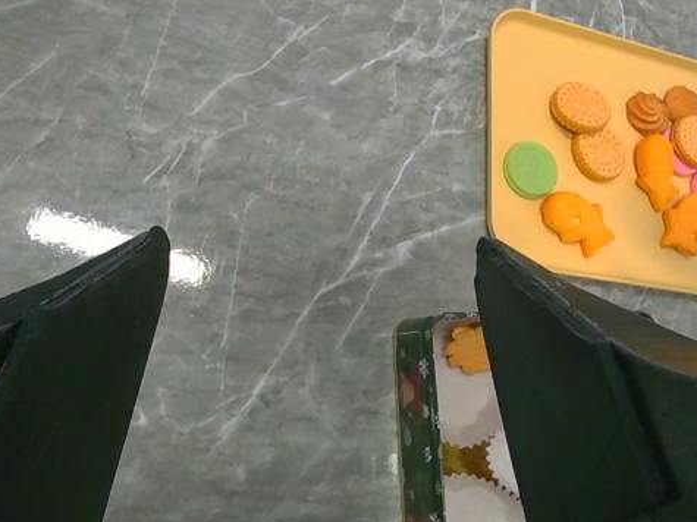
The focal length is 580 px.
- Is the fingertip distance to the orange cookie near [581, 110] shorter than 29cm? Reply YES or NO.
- NO
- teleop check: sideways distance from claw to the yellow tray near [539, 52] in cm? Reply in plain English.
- 17.1cm to the right, more or less.
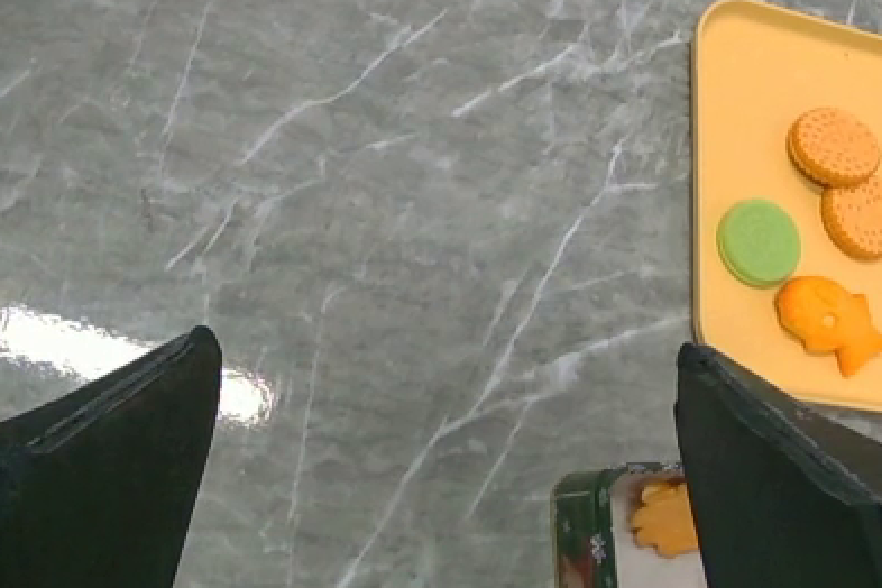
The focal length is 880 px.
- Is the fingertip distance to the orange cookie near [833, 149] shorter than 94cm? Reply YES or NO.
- YES
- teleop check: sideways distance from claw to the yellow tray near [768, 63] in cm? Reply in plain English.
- 16.4cm to the right, more or less.
